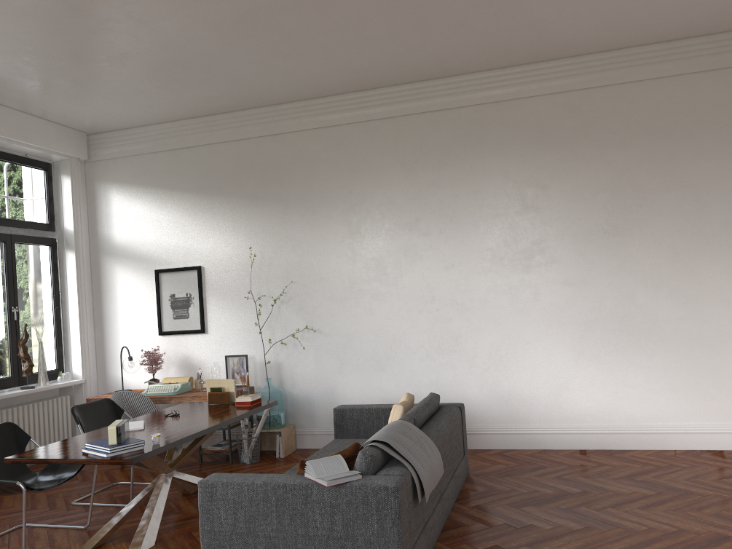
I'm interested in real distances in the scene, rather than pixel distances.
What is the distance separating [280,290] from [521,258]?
276 cm

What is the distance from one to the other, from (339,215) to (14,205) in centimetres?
381

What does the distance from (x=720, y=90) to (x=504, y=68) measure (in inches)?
81.7

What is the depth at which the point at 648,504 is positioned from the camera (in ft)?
15.7

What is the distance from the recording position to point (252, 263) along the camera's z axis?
742 centimetres

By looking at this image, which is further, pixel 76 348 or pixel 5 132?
pixel 76 348

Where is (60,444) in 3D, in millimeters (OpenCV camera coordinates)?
(-2224, 1237, 4663)

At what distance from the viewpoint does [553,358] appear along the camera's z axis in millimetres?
6638

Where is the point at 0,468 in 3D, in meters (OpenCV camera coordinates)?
(-2.79, 1.48, 4.88)

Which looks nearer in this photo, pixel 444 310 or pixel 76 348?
pixel 444 310

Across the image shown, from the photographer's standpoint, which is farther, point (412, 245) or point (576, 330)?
point (412, 245)

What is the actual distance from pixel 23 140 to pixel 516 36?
211 inches

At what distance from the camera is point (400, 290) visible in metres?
7.11

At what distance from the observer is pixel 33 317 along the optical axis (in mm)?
7504

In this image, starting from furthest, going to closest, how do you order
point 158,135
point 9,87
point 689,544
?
point 158,135 → point 9,87 → point 689,544

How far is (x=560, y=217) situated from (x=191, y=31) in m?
3.94

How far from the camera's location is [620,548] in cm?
400

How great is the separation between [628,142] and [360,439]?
3.94 meters

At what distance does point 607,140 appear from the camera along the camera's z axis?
654 cm

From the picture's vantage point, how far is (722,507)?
4.61m

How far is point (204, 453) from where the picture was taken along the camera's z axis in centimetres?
694

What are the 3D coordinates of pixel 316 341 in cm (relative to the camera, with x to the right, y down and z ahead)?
(-57, 76, 738)

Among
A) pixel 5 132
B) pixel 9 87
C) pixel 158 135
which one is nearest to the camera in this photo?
pixel 9 87
